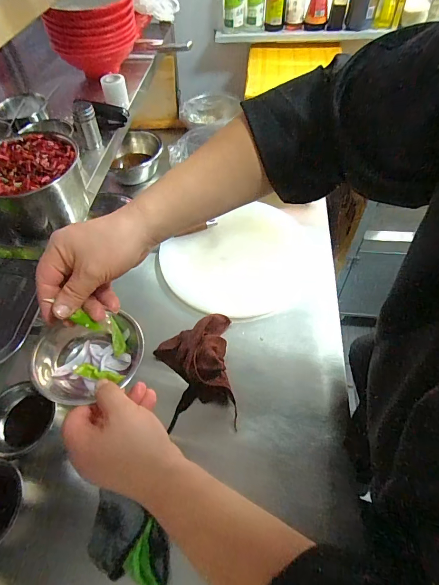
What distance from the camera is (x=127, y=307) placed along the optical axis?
821mm

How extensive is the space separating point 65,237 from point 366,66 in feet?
1.05

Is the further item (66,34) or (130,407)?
(66,34)

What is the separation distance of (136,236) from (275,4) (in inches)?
44.04

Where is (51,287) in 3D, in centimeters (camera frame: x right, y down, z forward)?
(-17.7, -0.5, 35.7)

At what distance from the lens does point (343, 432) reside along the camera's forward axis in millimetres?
649

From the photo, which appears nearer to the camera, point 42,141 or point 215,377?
point 42,141

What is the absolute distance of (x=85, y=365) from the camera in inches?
16.41

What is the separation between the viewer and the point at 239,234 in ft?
2.80

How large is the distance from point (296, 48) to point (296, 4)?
12.9 centimetres

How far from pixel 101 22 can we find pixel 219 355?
0.75 m

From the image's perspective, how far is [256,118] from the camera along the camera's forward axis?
0.35 metres

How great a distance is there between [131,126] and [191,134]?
9.76 inches

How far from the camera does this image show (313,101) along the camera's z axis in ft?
1.09

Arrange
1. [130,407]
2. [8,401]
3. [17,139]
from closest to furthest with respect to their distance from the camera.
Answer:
[130,407] → [17,139] → [8,401]

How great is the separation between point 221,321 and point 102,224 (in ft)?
1.49

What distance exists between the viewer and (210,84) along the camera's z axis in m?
1.36

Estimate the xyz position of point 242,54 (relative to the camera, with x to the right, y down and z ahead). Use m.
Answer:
(0.087, -0.907, 1.276)

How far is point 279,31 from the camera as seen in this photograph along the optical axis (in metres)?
1.09

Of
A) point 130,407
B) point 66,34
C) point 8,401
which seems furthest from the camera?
point 66,34

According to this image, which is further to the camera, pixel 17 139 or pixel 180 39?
pixel 180 39

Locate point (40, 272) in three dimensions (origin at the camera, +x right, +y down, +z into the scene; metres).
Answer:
(-0.187, -0.021, 0.353)

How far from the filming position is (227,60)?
1286 mm
